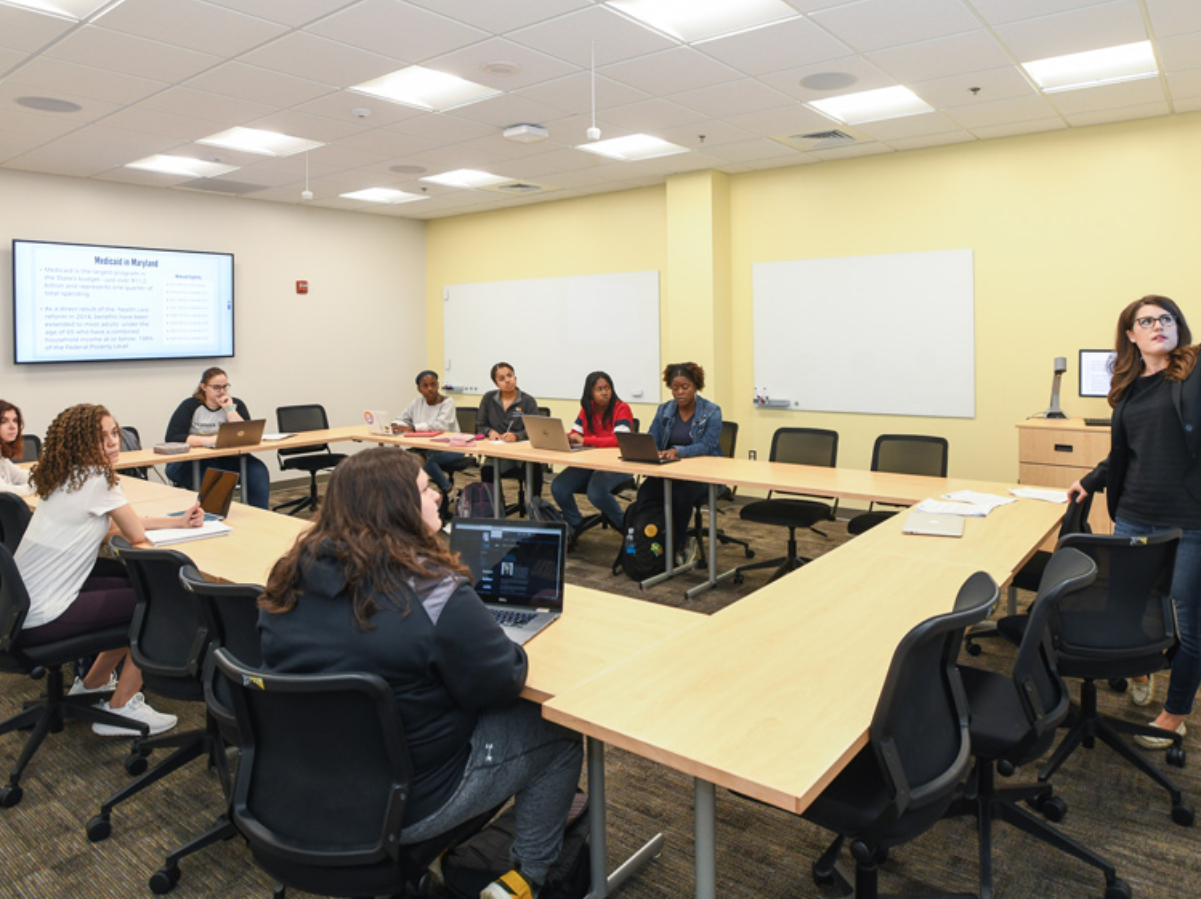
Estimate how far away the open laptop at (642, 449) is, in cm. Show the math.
Endpoints: (621, 458), (669, 461)
Physical size ≈ 29.0 cm
Size in pixels = √((669 − 621)² + (461 − 458)²) = 48 px
Focal length ≈ 810 px
Distance from the camera = focal length × physical size / size in pixels = 810 × 29.0 / 48 = 489.4 cm
